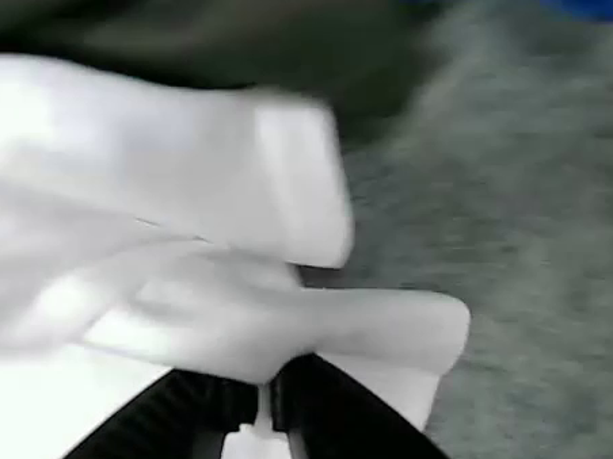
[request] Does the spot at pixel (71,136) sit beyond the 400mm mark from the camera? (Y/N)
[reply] N
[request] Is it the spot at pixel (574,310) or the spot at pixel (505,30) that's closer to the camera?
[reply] spot at pixel (505,30)
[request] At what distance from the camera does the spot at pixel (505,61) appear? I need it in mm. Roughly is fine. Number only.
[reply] 181
